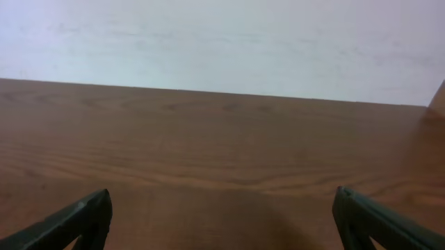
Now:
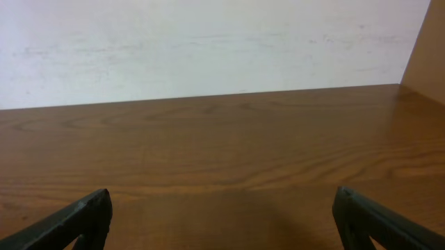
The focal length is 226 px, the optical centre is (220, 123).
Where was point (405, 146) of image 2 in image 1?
[428, 173]
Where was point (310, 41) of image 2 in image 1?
[341, 52]
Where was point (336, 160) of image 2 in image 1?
[353, 176]
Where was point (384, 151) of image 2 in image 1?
[405, 174]
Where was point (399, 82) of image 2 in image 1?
[427, 105]
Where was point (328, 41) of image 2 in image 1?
[359, 54]
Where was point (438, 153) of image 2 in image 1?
out of view
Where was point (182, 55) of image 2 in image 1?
[209, 50]
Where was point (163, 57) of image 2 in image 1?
[190, 50]
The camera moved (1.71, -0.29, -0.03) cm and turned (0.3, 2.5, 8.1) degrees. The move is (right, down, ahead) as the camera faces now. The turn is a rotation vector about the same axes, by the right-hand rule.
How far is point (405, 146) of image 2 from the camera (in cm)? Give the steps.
Same point in image 1: (428, 173)
Lens distortion: small
With the camera's turn undone = (428, 173) rotated by (-0.3, -2.5, -8.1) degrees = (415, 144)
Shift in x = 415 - 405 = 10 px
Pixels from centre = 415 - 220 = 195 px
Depth = (focal length · move right - pixels from centre · move ahead) / shift = (226 · 1.71 - 195 · (-0.03)) / 10 = (386.46 - (-5.85)) / 10 = 392.31 / 10 = 39.2 cm
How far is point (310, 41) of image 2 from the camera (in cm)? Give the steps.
Same point in image 1: (341, 52)
Lens distortion: small
With the camera's turn undone = (341, 52) rotated by (-0.3, -2.5, -8.1) degrees = (318, 39)
Shift in x = 318 - 310 = 8 px, too small to triangulate
Depth by eye ≈ 53.4 cm
